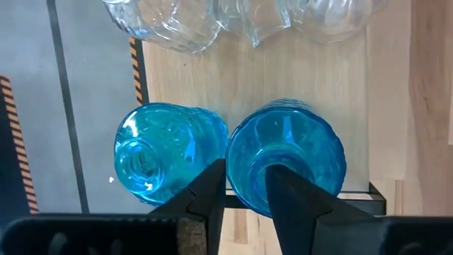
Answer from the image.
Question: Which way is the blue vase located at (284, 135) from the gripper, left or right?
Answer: right

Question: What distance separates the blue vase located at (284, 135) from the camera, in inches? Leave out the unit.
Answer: 4

